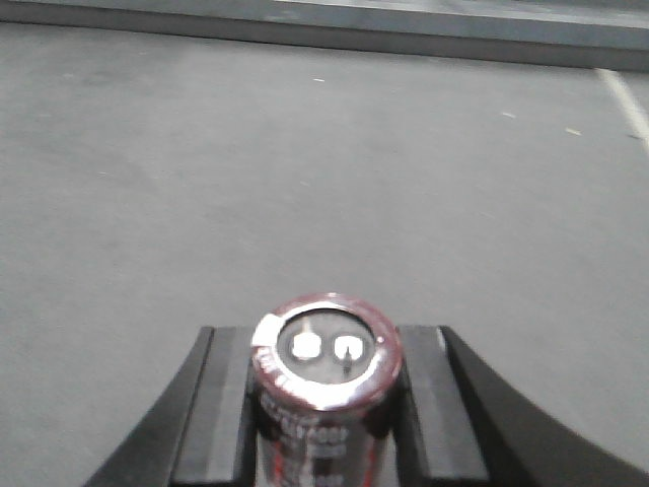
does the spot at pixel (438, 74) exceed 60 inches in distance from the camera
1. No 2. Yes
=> 1.
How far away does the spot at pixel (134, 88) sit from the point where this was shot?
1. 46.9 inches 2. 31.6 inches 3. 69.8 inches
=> 2.
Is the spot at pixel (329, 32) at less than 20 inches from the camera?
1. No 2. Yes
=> 1.
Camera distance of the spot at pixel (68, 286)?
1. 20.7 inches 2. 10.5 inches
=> 1.
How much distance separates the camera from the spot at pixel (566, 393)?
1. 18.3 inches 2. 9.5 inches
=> 1.
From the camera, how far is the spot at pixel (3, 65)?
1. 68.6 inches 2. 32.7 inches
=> 2.
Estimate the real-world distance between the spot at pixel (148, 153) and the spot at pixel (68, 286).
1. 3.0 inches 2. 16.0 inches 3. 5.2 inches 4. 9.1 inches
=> 4.
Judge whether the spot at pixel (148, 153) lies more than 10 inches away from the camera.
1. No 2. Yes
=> 2.
